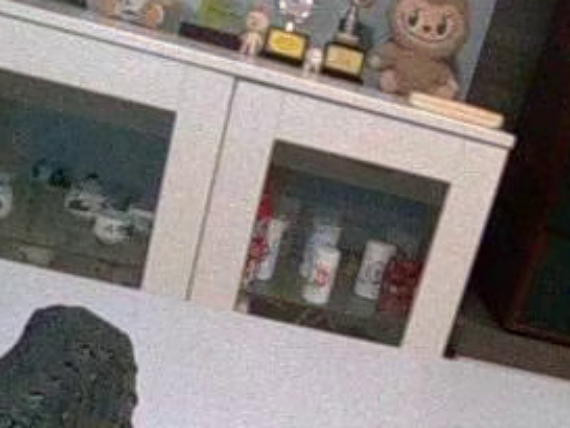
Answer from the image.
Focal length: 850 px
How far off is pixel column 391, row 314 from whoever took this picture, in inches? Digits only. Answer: 46.1
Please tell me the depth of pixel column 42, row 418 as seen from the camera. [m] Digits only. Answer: 0.076
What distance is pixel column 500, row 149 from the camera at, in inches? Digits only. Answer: 42.3
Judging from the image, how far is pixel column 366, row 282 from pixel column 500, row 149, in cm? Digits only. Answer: 27.1
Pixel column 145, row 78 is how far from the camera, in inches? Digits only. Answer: 40.5
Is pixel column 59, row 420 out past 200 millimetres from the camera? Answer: no
